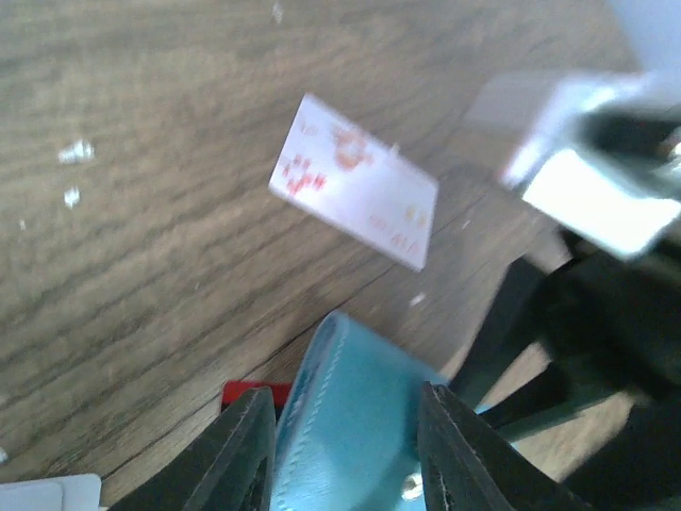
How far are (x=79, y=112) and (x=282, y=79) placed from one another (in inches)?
3.35

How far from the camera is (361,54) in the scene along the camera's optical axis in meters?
0.22

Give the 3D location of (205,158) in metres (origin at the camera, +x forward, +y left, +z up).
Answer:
(0.159, 0.053, 0.039)

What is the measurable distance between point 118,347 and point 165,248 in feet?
0.12

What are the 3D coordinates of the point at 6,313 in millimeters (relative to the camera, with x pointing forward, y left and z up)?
(115, 94, -15)

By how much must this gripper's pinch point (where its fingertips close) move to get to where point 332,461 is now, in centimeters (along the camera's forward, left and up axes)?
(3.6, 0.4, -2.9)

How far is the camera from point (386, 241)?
19.8 cm

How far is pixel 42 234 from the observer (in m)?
0.12

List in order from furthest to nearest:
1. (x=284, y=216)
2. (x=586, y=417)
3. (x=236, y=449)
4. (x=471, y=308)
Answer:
1. (x=586, y=417)
2. (x=471, y=308)
3. (x=284, y=216)
4. (x=236, y=449)

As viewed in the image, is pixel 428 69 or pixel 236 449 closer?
pixel 236 449

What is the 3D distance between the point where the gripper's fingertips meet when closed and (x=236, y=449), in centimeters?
3.4

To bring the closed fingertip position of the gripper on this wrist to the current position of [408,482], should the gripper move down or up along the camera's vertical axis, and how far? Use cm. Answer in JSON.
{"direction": "down", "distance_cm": 4.3}

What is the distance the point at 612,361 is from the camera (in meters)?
0.15

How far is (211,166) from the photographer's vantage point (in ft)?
0.52

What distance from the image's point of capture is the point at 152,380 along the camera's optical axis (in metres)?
0.13

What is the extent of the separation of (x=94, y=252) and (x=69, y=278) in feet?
0.03

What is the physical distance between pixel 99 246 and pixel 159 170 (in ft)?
0.11

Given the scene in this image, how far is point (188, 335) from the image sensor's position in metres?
0.14

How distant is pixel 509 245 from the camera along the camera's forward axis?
0.823 ft

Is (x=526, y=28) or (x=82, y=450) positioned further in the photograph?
(x=526, y=28)

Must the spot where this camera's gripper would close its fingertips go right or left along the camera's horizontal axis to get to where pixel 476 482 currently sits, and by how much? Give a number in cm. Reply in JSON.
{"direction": "right", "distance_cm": 1.8}

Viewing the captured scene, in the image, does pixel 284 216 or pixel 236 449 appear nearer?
pixel 236 449

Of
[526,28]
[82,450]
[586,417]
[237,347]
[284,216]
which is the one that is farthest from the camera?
[526,28]

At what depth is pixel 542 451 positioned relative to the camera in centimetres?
22.1

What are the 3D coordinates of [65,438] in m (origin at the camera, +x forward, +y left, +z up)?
(0.115, 0.078, -0.050)

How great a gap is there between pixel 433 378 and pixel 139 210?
12.7cm

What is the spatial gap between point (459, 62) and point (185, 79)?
18.5cm
